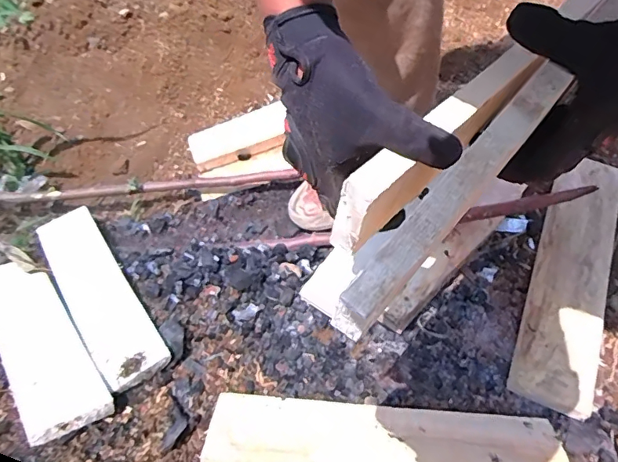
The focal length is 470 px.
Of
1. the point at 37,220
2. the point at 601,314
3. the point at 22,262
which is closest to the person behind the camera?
the point at 601,314

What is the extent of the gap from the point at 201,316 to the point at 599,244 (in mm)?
581

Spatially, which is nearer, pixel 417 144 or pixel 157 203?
pixel 417 144

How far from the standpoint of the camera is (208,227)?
85.0 cm

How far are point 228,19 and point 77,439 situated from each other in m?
0.884

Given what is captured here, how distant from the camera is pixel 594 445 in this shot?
22.22 inches

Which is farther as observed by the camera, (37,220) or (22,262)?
(37,220)

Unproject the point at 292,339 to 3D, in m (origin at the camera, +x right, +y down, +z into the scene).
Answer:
(-0.022, 0.150, 0.665)

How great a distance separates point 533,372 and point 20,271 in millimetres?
788

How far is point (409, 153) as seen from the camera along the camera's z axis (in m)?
0.296

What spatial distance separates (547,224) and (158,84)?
0.802m

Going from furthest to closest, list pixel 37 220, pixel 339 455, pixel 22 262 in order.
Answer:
pixel 37 220
pixel 22 262
pixel 339 455

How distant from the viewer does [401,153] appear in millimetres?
298

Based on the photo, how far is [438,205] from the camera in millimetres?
269

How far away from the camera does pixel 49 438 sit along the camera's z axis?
0.559 m

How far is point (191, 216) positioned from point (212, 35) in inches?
17.34

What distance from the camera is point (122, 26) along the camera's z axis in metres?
1.073

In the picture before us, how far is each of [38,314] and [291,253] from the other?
0.390 m

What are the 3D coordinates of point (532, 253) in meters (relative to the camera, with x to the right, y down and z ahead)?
(0.319, 0.031, 0.666)

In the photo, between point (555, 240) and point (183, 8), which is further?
point (183, 8)

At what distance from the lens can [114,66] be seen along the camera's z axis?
105.2 cm

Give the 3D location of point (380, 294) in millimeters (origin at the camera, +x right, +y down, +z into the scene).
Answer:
(38, 34, 252)

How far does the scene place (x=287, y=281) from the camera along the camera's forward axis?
28.22 inches
